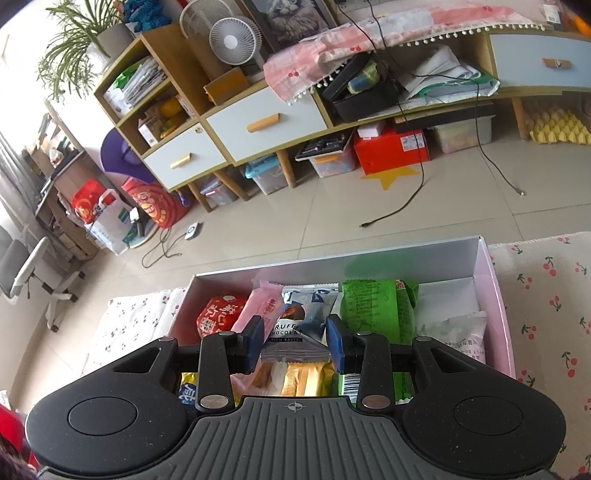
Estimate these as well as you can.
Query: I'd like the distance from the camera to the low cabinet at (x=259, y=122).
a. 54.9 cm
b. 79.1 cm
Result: b.
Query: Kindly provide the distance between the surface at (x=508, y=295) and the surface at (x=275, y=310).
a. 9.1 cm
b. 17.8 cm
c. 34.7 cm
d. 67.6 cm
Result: b.
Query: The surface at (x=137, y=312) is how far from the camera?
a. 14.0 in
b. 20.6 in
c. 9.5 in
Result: a.
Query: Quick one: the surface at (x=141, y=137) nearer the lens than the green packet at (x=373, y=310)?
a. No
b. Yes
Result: a.
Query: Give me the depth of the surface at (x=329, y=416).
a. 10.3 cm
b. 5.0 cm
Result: b.
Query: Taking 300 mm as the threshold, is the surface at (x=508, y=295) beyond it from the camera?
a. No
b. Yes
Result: a.
